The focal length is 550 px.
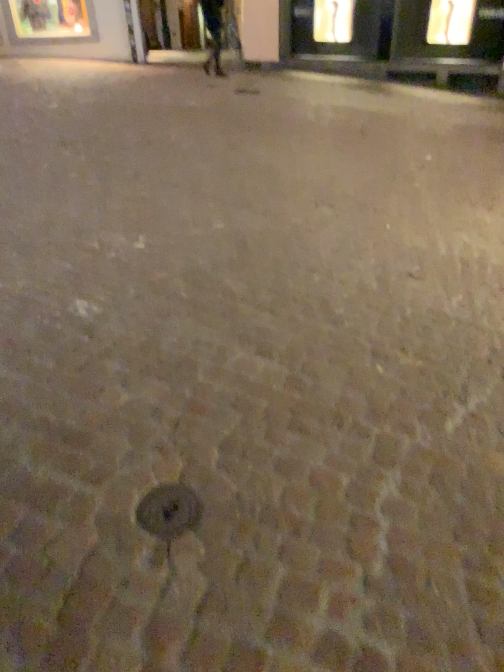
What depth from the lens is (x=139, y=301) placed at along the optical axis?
8.84 ft

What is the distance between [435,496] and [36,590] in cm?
115

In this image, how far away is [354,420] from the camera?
199 cm

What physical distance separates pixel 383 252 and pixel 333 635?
2647 mm

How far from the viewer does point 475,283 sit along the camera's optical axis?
3.19 metres

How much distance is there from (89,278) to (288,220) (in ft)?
5.33

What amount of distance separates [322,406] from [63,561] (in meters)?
1.03

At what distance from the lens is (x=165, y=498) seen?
163 centimetres

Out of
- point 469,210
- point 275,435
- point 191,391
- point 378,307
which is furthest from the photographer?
point 469,210

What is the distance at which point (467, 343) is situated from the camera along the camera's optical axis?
2555 mm

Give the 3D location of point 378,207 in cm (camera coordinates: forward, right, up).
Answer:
(440, 102, 97)

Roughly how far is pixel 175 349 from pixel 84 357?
0.38 m

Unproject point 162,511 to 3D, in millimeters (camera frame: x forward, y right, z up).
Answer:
(1582, -254, -528)

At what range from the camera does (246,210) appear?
411cm

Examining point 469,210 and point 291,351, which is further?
point 469,210

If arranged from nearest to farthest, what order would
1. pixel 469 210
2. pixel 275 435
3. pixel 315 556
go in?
1. pixel 315 556
2. pixel 275 435
3. pixel 469 210

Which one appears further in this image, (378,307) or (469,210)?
(469,210)

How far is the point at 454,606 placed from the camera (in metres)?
1.36

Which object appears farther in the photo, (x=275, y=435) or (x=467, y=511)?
(x=275, y=435)

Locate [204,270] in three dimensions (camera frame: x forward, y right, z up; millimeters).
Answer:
(3078, -259, 327)

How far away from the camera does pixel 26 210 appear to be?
3818mm

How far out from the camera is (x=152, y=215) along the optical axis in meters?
3.86

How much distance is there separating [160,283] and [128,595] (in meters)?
1.80
